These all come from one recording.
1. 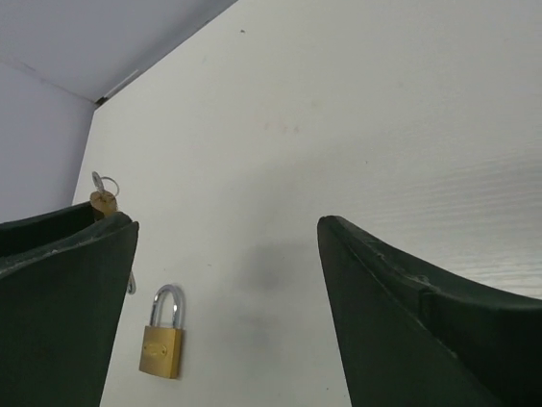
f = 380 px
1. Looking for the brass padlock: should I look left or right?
Left.
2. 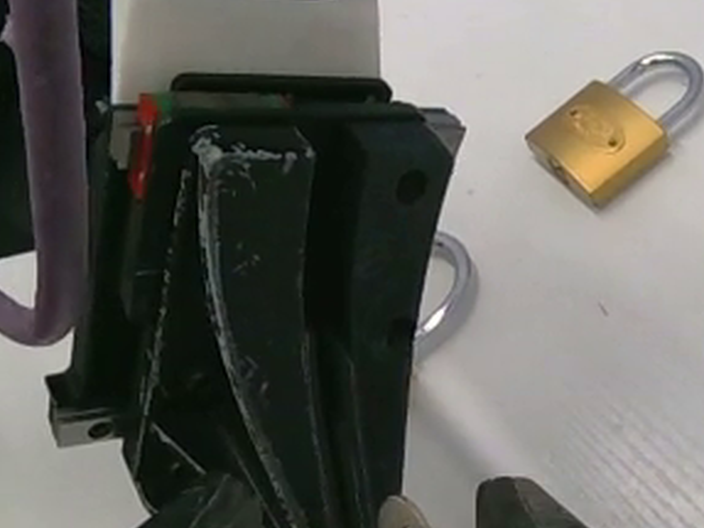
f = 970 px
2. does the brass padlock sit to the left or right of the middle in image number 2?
Right.
